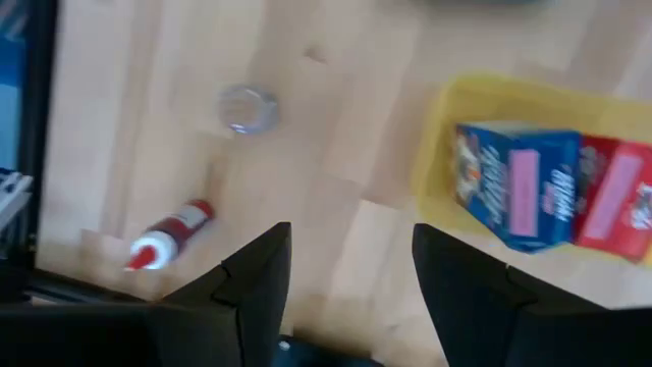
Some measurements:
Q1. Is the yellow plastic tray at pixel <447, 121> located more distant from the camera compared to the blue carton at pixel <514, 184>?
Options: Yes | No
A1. Yes

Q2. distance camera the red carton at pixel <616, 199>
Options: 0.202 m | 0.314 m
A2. 0.202 m

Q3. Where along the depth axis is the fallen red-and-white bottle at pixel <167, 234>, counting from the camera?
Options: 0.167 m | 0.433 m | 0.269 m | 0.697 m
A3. 0.269 m

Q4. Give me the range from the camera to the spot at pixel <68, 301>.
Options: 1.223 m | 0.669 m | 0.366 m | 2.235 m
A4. 0.366 m

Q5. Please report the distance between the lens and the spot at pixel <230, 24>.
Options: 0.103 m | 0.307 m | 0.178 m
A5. 0.307 m

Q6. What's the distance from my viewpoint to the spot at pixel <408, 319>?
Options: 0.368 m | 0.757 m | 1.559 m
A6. 0.368 m

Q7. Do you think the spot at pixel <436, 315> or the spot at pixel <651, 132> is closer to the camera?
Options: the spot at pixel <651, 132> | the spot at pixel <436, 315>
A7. the spot at pixel <436, 315>

